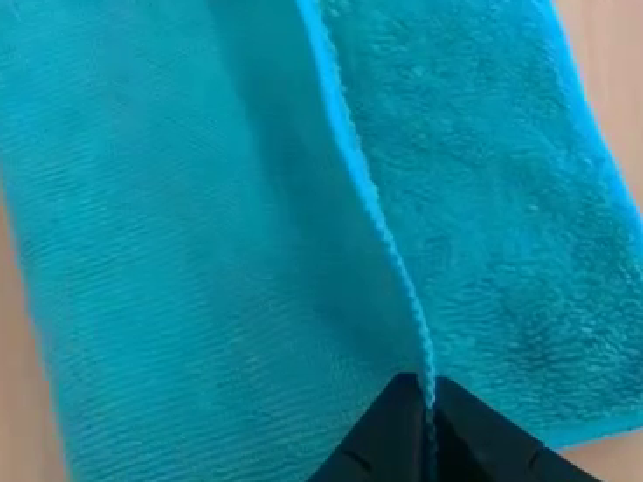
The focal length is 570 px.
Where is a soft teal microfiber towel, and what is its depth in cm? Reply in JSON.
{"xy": [320, 206], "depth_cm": 15.5}
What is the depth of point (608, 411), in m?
0.147
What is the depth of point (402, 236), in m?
0.153
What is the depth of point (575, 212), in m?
0.155
